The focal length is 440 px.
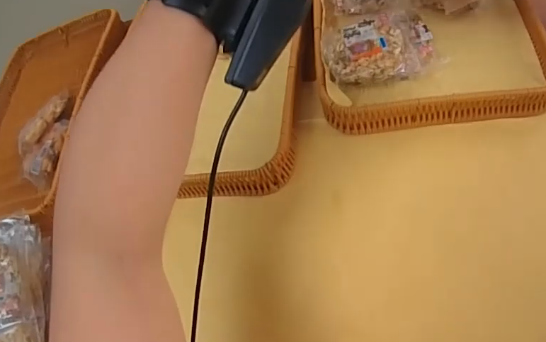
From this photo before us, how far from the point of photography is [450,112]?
1.279ft

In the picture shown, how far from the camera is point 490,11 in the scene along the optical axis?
17.76 inches

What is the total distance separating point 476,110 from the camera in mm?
383

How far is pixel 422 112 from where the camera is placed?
0.39 m

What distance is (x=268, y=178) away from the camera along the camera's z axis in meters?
0.40

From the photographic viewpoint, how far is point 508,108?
37.3cm

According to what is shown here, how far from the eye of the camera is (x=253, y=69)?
258mm

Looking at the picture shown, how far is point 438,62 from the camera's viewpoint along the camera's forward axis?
0.43 metres

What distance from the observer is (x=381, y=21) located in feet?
1.38
